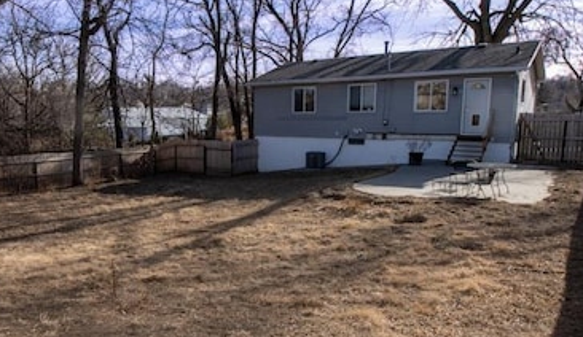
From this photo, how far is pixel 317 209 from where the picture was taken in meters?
10.5

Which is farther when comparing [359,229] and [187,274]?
[359,229]

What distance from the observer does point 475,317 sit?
190 inches

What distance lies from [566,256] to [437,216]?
2640mm

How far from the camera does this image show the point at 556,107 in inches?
1976

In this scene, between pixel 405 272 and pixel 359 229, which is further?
pixel 359 229

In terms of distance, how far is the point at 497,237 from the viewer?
7.92 metres

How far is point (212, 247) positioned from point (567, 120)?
13254 millimetres

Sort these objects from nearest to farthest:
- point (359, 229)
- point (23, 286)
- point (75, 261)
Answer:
point (23, 286) < point (75, 261) < point (359, 229)

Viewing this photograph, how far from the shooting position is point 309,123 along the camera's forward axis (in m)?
18.5

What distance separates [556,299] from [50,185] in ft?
41.9

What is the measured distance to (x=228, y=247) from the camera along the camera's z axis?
24.9 feet

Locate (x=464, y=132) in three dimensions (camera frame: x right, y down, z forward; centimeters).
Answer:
(513, -114, 1617)

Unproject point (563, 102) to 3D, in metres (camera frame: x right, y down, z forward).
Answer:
(22.61, -5.81, 46.46)

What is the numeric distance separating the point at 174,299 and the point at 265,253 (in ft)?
7.23

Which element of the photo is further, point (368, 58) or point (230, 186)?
point (368, 58)

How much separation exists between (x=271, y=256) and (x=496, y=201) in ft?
17.8

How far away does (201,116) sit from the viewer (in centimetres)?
3433

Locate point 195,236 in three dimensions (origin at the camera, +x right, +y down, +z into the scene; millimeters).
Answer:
(-1668, 1152, 8354)

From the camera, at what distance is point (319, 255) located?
7.08m

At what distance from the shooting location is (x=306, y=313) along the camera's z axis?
4.80 meters

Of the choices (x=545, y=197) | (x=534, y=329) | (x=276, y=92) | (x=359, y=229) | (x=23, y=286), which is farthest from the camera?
(x=276, y=92)

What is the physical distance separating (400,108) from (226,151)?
19.6 ft
